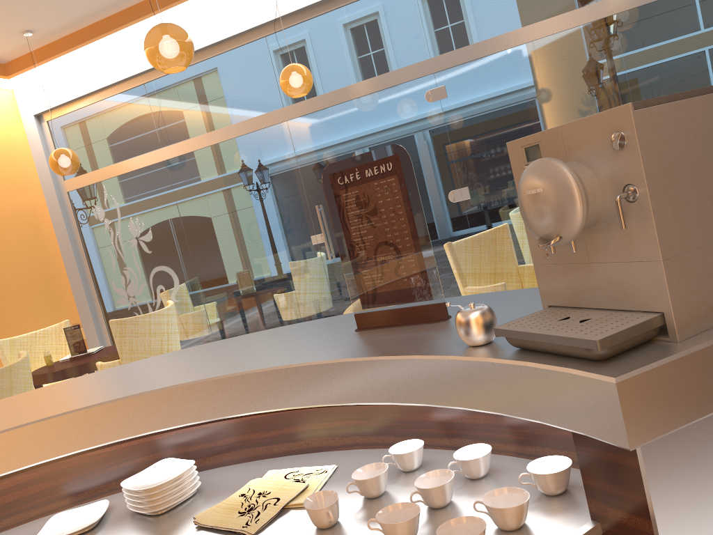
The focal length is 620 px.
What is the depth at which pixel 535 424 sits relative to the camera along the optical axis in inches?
47.8

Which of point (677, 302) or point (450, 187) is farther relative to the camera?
point (450, 187)

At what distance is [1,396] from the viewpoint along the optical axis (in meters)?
3.80

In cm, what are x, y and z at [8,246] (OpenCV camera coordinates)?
(-405, -24, 719)

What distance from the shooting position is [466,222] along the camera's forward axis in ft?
20.0

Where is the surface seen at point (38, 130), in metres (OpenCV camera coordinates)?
(-3.94, -1.70, 7.65)

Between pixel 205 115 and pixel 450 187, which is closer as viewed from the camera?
pixel 450 187

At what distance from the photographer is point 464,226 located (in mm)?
6113

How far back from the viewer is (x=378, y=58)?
20.1 feet

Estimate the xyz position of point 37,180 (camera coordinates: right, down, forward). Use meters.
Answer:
(-3.99, -1.10, 7.74)

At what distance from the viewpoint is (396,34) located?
19.8 feet

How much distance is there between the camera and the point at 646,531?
35.4 inches

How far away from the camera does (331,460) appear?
1491 millimetres

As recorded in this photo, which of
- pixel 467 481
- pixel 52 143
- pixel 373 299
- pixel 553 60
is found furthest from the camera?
pixel 52 143

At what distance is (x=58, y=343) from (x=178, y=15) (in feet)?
12.2

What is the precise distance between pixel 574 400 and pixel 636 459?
0.41ft

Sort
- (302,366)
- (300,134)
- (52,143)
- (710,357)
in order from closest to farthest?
1. (710,357)
2. (302,366)
3. (300,134)
4. (52,143)

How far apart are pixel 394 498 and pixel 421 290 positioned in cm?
46

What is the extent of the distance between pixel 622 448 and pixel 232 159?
252 inches

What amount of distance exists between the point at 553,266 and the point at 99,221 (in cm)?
750

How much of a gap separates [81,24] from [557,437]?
6.92m

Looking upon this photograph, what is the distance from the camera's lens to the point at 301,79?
5332mm

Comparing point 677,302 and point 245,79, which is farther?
point 245,79
